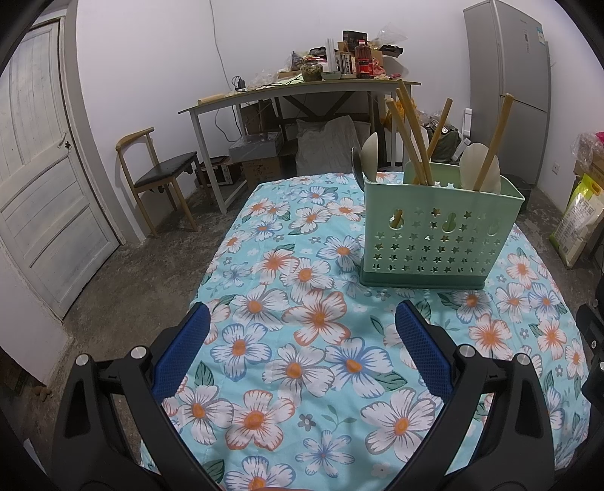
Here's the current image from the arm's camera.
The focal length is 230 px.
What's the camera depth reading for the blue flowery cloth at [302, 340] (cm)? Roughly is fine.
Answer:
23 centimeters.
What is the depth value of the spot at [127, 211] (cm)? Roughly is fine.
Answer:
120 centimeters.
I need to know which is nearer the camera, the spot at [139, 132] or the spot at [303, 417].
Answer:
The spot at [303, 417].
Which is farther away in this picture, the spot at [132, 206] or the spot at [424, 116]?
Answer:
The spot at [424, 116].
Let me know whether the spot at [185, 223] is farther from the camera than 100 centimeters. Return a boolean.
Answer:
True
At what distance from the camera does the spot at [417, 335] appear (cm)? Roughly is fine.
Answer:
8 centimeters.
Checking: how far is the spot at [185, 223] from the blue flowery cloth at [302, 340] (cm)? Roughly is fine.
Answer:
148 centimeters.
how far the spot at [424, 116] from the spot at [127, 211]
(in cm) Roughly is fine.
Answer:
246 centimeters.
